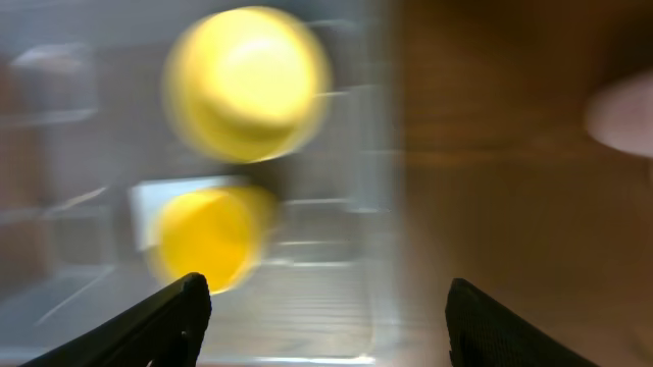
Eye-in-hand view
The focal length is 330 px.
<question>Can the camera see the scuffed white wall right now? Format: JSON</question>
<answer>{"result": false}</answer>
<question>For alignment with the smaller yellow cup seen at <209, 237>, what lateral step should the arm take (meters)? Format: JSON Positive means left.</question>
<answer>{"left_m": 0.089}</answer>
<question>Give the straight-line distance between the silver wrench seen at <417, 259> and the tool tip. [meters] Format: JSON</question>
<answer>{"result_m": null}</answer>
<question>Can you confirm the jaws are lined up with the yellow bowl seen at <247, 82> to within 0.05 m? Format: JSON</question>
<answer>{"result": false}</answer>
